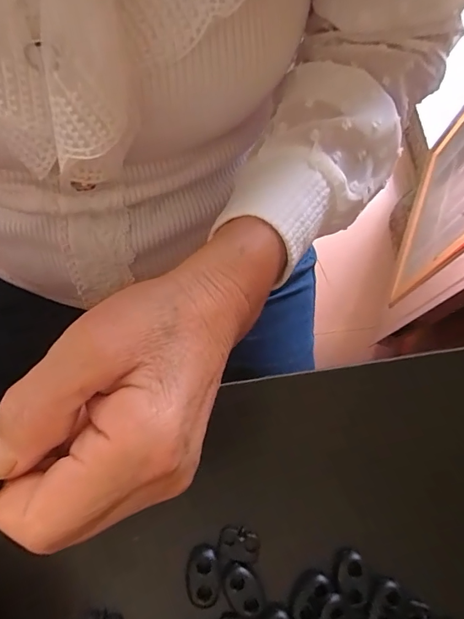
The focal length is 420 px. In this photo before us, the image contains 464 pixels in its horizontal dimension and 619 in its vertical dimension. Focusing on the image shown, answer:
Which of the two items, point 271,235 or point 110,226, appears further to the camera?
point 110,226

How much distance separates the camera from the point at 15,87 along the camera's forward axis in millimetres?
178

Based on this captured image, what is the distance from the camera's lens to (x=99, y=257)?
0.310 metres

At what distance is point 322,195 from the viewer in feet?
0.696

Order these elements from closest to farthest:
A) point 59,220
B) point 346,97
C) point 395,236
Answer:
point 346,97, point 59,220, point 395,236

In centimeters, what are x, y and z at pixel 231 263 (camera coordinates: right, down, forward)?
(0.0, -2.0, 18.3)

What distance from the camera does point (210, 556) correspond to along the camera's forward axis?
18.4 centimetres

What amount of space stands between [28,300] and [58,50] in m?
0.290

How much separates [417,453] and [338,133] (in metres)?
0.469

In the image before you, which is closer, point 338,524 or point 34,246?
point 34,246

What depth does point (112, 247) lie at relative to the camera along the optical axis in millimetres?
305

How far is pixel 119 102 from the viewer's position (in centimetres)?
18.7

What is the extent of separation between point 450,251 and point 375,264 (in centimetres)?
48.6

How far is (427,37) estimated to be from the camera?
233 millimetres

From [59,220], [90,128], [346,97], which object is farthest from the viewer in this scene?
[59,220]

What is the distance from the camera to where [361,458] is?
1.969 ft

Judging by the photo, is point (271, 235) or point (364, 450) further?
point (364, 450)

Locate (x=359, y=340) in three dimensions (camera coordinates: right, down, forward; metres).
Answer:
(0.319, 0.078, 1.054)

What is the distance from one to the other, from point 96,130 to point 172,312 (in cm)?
9.0

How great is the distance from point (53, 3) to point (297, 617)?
0.860ft

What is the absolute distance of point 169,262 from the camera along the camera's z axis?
0.336 m

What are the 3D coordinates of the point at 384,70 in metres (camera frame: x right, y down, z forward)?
(0.083, -0.130, 0.230)

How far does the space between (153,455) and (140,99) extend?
0.563 feet
